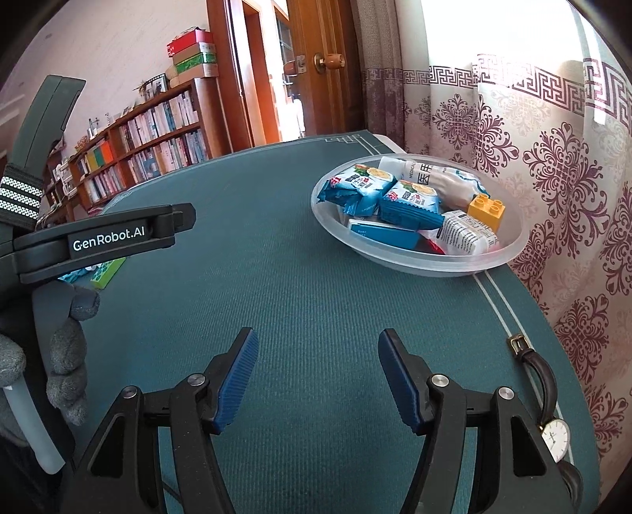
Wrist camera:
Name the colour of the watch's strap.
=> Dark brown or black
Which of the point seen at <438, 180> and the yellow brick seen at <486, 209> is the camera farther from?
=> point seen at <438, 180>
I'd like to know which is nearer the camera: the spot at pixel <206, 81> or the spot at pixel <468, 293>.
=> spot at pixel <468, 293>
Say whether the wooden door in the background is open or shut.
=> The wooden door is open.
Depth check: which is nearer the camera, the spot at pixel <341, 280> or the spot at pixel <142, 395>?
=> spot at pixel <142, 395>
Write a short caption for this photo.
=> A gripper reaches over a table holding a bowl of small packaged items and a wristwatch, with a patterned curtain and bookshelves beyond.
